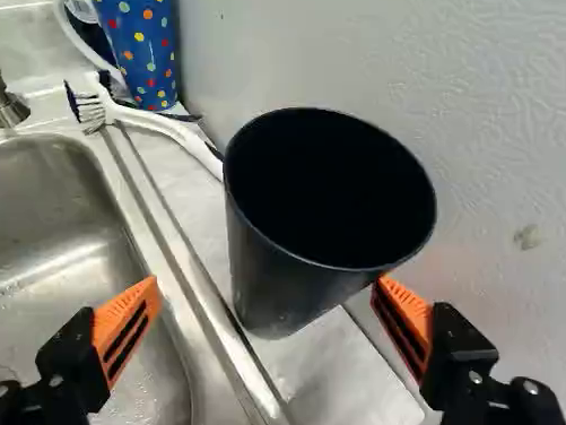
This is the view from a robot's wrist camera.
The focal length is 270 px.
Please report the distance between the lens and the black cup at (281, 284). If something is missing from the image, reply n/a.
10.8 centimetres.
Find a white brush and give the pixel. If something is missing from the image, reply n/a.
(160, 124)
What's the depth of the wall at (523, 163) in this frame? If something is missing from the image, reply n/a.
11.4 centimetres.
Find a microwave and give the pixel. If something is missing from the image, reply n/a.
n/a
